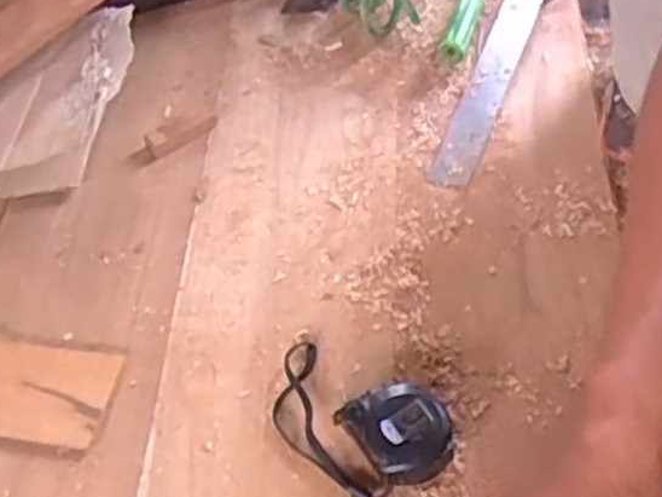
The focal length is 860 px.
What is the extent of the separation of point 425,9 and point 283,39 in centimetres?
14.4

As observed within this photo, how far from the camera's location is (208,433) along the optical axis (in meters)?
0.595

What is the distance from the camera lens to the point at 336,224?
69.5cm

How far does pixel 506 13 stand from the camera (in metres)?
0.825

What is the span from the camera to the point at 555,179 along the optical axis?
0.693 metres

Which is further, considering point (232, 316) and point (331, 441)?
point (232, 316)

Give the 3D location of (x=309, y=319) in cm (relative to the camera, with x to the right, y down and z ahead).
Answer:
(-1.6, 5.3, 64.1)

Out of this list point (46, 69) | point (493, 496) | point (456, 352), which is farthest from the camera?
point (46, 69)

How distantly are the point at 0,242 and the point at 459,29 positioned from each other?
0.445 m

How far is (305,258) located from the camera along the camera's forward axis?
0.680 metres

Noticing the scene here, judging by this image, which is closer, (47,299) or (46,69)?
(47,299)

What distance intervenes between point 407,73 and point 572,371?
339 millimetres

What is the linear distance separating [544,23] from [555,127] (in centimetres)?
13.2

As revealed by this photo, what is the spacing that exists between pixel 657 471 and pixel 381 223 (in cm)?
32.8

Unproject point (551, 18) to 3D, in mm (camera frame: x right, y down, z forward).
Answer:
(210, -218, 813)

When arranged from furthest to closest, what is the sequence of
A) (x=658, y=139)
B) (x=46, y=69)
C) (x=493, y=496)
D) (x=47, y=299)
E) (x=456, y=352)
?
(x=46, y=69) > (x=47, y=299) > (x=456, y=352) > (x=493, y=496) > (x=658, y=139)

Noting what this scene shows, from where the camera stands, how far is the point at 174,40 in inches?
33.72

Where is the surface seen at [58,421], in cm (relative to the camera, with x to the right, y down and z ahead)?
(-19.2, 12.2, 60.8)

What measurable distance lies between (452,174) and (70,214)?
0.324 m

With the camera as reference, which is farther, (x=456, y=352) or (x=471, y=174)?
(x=471, y=174)

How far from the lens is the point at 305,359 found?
61.5cm

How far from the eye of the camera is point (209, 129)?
77.4 cm

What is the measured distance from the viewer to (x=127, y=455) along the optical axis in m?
0.586
